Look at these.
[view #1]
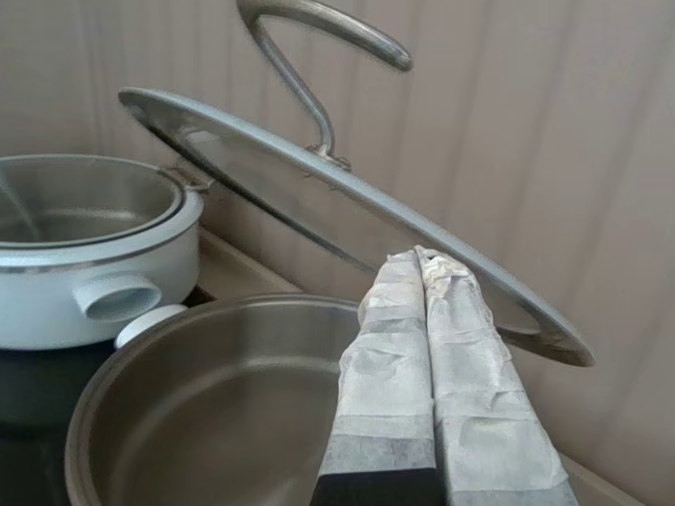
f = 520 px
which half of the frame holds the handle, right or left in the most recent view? Left
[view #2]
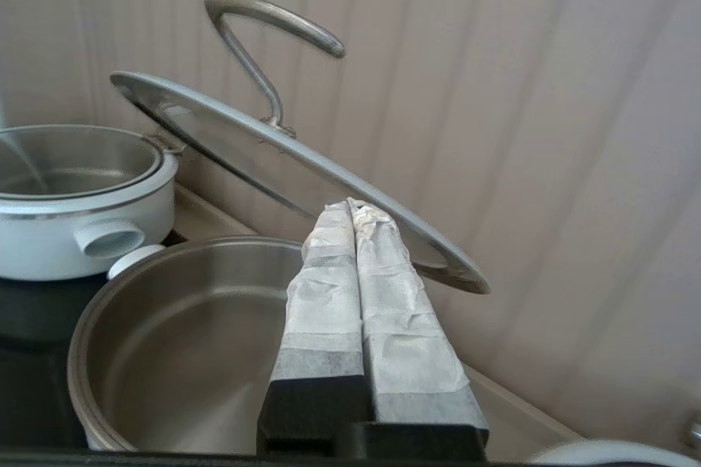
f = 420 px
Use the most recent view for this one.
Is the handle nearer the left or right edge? Left
